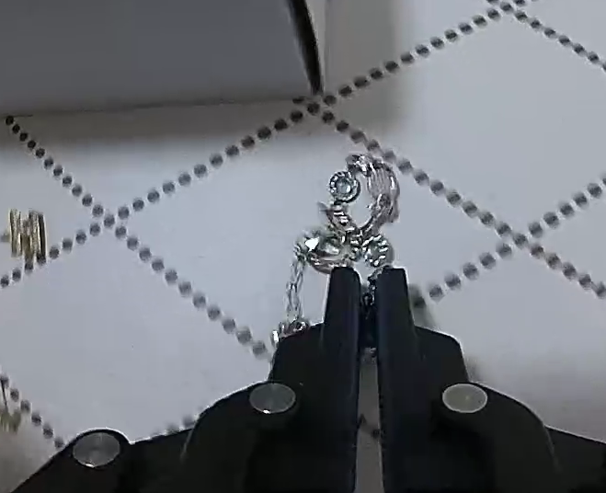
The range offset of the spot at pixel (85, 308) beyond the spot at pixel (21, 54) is 21 millimetres.
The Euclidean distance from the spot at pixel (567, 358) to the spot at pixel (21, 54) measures 154 millimetres.
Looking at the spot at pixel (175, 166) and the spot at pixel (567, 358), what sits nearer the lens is the spot at pixel (567, 358).
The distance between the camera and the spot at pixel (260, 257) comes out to 142 millimetres.
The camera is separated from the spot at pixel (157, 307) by 143 millimetres.
